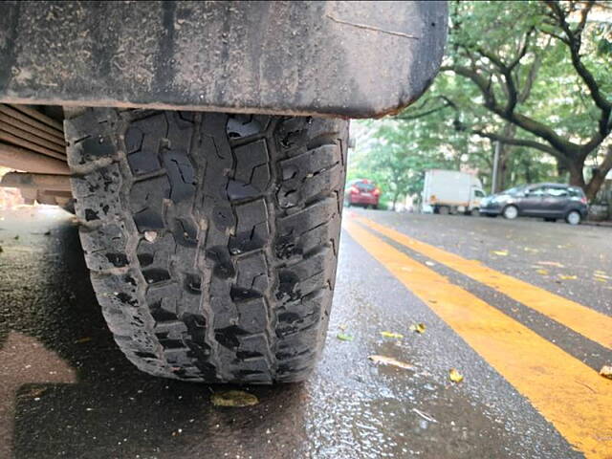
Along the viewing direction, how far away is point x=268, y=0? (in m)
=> 0.986
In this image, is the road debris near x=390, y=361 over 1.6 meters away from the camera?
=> no
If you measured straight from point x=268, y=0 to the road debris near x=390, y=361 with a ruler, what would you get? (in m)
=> 0.623
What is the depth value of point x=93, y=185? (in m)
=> 1.038
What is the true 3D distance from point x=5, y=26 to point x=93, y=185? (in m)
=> 0.257
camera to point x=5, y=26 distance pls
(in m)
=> 0.982
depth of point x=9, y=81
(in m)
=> 0.986
